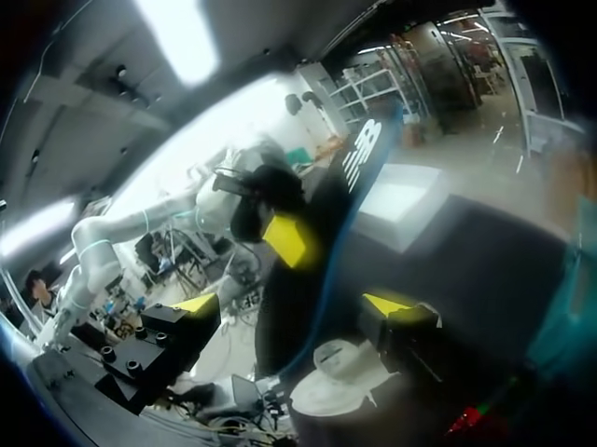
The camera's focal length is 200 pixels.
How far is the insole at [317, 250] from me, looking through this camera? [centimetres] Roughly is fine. 14 cm
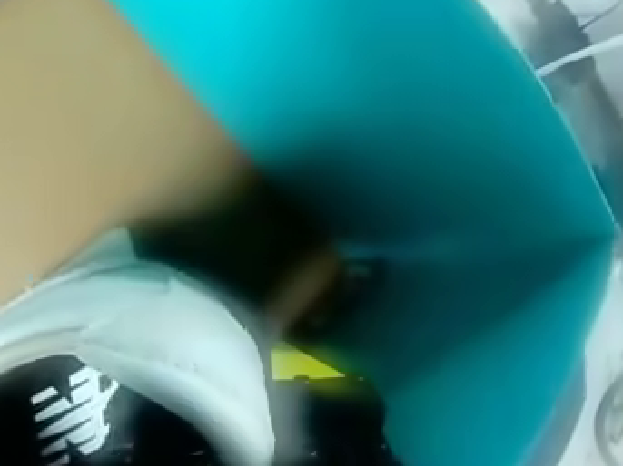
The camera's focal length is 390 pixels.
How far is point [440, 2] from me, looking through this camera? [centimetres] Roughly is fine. 7 cm
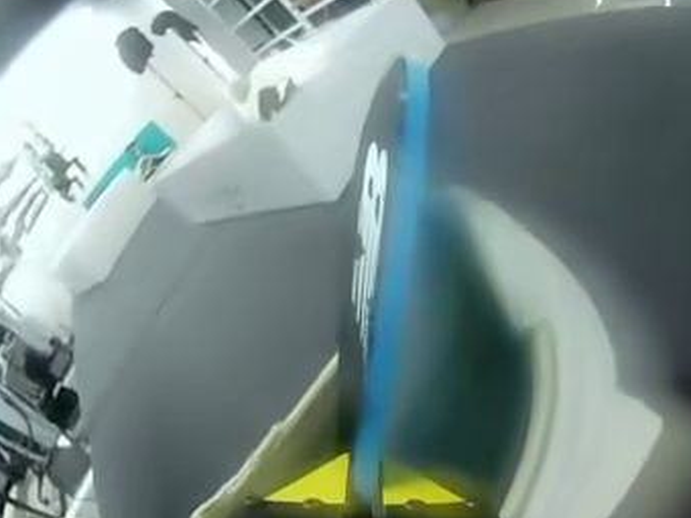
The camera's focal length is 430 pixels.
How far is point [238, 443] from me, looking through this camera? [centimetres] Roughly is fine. 27 cm
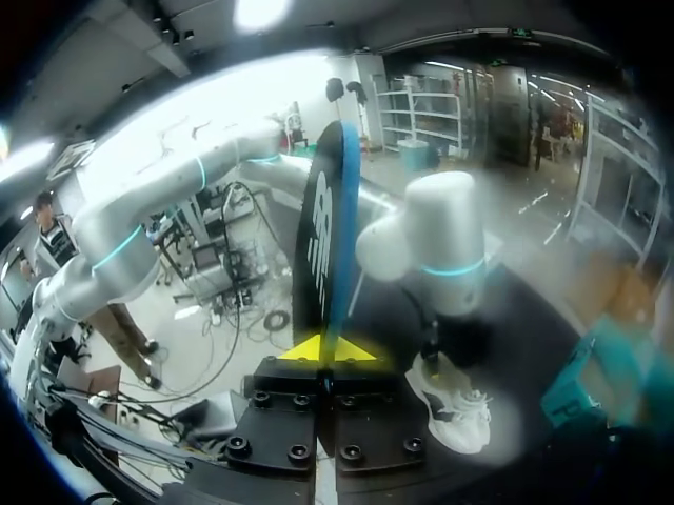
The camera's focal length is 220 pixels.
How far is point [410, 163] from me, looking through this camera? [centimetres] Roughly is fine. 351 cm
